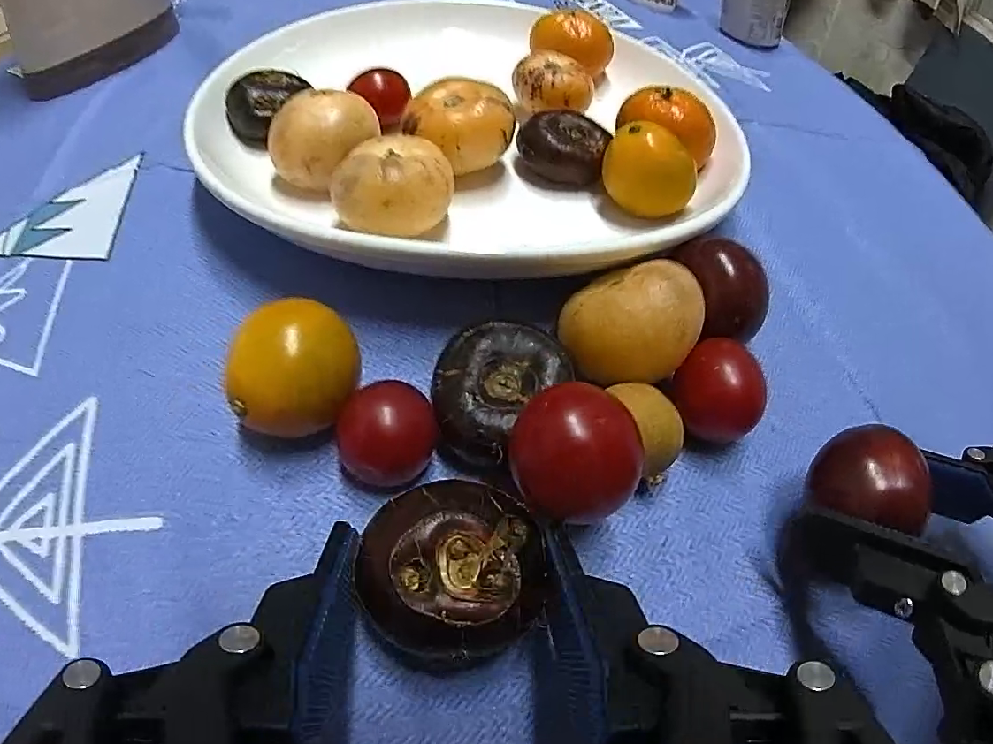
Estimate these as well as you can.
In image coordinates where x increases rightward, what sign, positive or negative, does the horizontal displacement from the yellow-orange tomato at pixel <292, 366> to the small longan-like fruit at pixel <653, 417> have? Positive.
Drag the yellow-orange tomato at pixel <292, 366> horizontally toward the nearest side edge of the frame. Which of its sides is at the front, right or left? Left.
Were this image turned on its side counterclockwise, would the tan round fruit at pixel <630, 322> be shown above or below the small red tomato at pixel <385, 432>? Above.
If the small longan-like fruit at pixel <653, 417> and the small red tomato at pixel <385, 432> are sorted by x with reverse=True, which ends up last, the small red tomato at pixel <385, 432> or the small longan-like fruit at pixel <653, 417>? The small red tomato.
